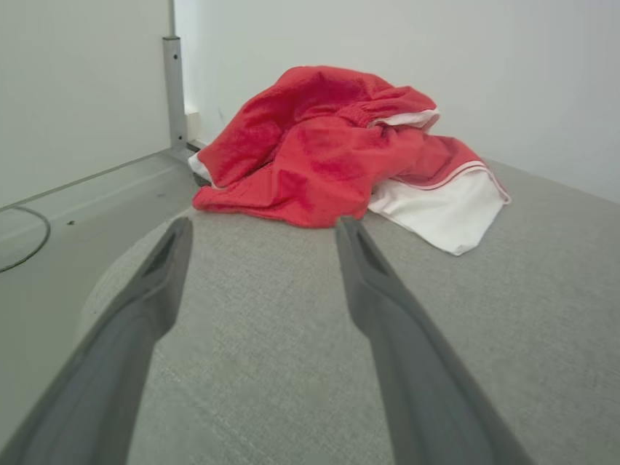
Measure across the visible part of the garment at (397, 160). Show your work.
Real size ≈ 29.8 cm
Edges: (223, 130), (494, 178)
Apparent size = √((494 − 223)² + (178 − 130)²) = 275 px
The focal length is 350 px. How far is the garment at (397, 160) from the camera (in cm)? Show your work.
Distance = focal length × real size ÷ apparent size = 350 × 29.8 ÷ 275 = 37.9 cm
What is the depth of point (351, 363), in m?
0.231
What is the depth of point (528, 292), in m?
0.269
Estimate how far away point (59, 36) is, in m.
0.740
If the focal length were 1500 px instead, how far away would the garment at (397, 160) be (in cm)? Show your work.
Distance = focal length × real size ÷ apparent size = 1500 × 29.8 ÷ 275 = 162.5 cm
